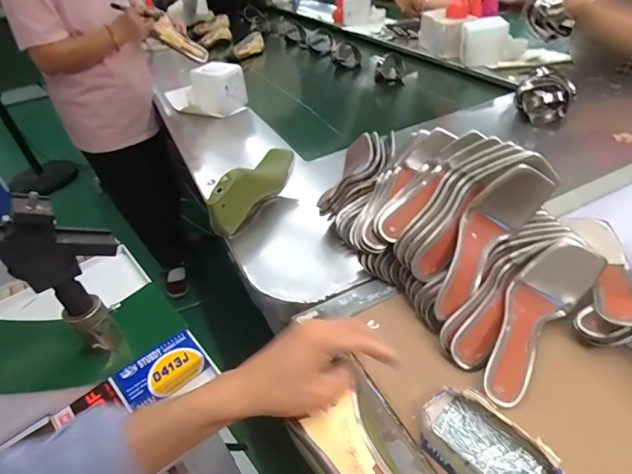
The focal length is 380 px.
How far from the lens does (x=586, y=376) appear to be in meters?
0.43

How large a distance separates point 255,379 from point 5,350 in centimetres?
42.8

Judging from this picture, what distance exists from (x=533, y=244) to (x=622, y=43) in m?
0.94

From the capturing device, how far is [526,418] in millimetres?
404

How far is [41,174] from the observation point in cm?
219.4

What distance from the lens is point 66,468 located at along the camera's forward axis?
0.902 feet

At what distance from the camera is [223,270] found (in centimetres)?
148.8

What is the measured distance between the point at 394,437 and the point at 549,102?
33.46 inches

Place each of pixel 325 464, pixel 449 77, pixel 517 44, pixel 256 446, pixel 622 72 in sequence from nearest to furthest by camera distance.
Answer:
pixel 325 464, pixel 256 446, pixel 622 72, pixel 517 44, pixel 449 77

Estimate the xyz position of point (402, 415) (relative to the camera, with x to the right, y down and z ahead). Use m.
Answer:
(0.096, 0.197, 0.414)

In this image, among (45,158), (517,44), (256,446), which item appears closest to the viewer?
(256,446)

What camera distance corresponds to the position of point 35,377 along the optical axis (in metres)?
0.55

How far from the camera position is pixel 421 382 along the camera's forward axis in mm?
444

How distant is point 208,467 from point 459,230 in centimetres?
69.2

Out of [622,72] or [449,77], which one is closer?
[622,72]

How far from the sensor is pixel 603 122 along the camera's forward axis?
45.91 inches

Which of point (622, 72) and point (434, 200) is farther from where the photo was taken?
point (622, 72)

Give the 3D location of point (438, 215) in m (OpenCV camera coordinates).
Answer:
(0.165, -0.028, 0.521)

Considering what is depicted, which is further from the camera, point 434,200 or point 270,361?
point 434,200

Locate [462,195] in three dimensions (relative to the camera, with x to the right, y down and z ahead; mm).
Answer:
(201, -56, 530)

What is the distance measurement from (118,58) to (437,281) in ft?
3.44

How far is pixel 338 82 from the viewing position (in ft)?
5.10

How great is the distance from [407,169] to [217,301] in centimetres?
110.0
